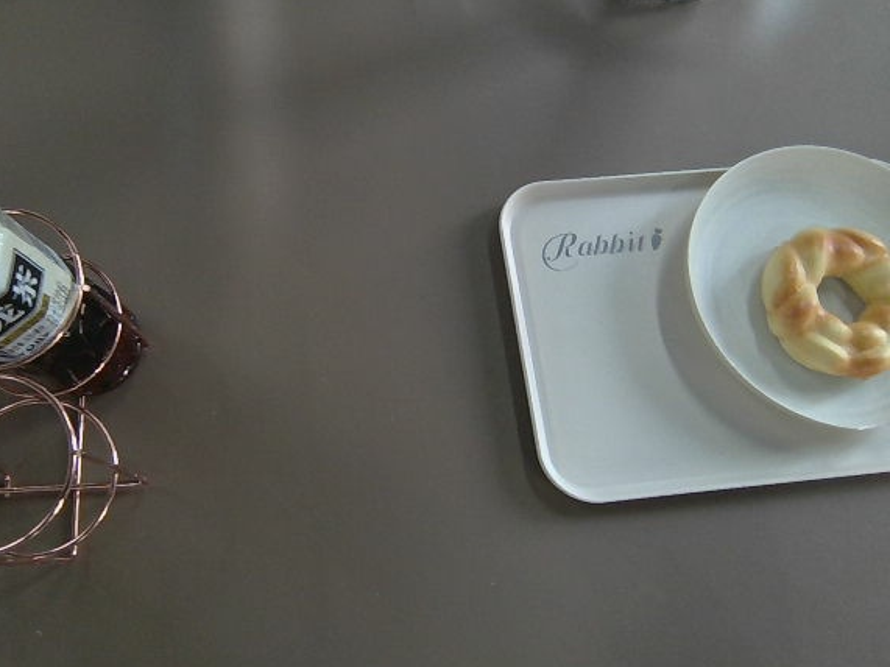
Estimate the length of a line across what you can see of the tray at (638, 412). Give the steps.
Actual span ≈ 22.3 cm
Opposite edges: (678, 173), (711, 489)
Span in pixels = √((711 − 678)² + (489 − 173)²) = 318 px
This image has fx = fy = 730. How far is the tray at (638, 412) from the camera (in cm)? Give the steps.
Distance from the camera = focal length × actual span / span in pixels = 730 × 22.3 / 318 = 51.2 cm
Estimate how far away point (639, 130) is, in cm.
53.5
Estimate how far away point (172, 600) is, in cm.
42.8
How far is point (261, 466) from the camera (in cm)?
45.3
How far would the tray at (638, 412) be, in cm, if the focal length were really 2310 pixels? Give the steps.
Distance from the camera = focal length × actual span / span in pixels = 2310 × 22.3 / 318 = 162.0 cm
